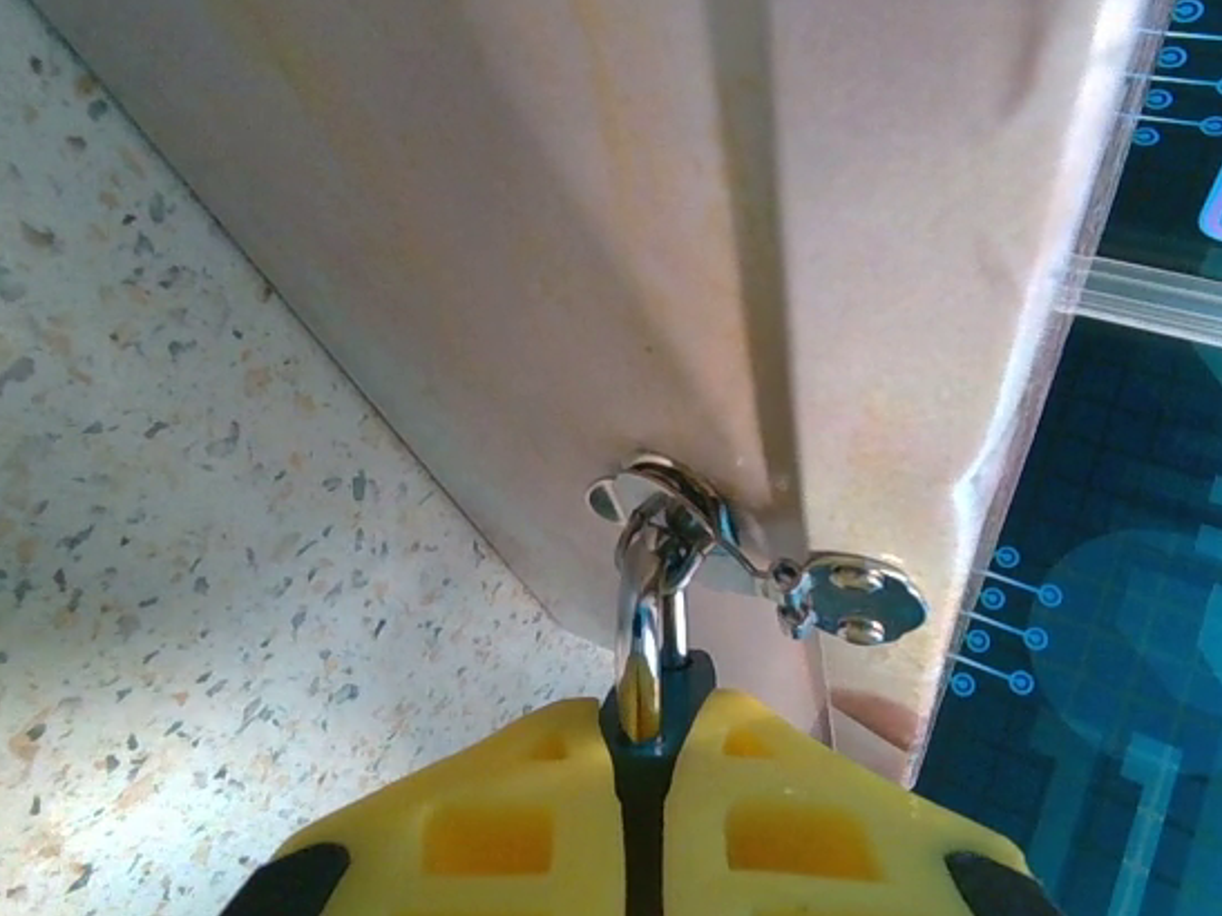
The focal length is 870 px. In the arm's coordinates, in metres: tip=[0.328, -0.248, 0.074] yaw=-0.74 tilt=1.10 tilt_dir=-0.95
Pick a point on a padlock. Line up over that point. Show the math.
Padlock: pixel (644, 631)
Going straight down, the gripper lands at: (240, 555)
Gap right in the picture ≈ 0.001 m
Gap up in the picture ≈ 0.020 m (measured parallel to the ground, though from here the point appears below the landing spot)
Picture right, in the arm's axes = (cos(yaw), sin(yaw)) = (cos(-0.74), sin(-0.74)) = (0.738, -0.674)
Picture up, in the arm's axes = (-sin(yaw), cos(yaw)) = (0.674, 0.738)
Move = gap right × picture right + gap up × picture up = 0.001 × (0.738, -0.674) + 0.020 × (0.674, 0.738) = (0.014, 0.014) m
Target = tip + move = (0.328, -0.248) + (0.014, 0.014) = (0.342, -0.234) m
Distance to move = √(0.014² + 0.014²) = 0.01980 m
Already lined up (within 0.02 m)? 0.01980 < 0.02, so yes
